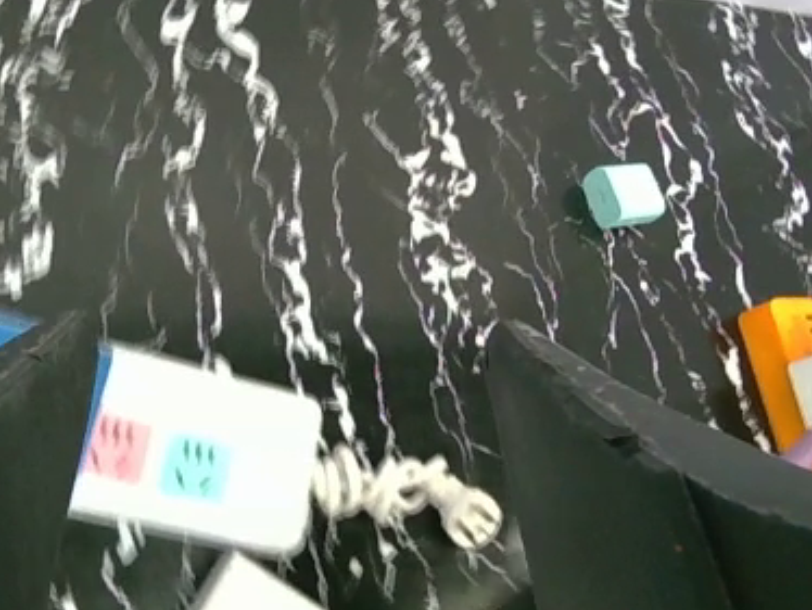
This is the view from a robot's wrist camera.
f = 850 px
The small teal cube seen at column 626, row 198 is roughly 5.1 centimetres across.
The camera sees the small teal cube seen at column 626, row 198 at a depth of 59.4 centimetres.
